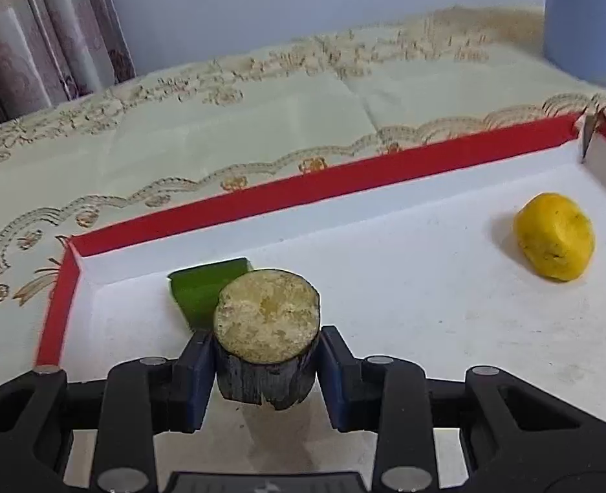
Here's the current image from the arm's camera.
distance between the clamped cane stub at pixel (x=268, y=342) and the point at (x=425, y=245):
13.3 cm.
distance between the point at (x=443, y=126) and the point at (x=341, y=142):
7.4 cm.
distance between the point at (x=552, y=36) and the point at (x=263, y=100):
28.2 cm.
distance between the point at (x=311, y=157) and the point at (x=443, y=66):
18.2 cm.
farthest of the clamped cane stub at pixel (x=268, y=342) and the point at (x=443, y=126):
The point at (x=443, y=126).
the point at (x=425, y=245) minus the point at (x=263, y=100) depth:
-15.7 cm.
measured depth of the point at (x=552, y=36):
38.4 cm.
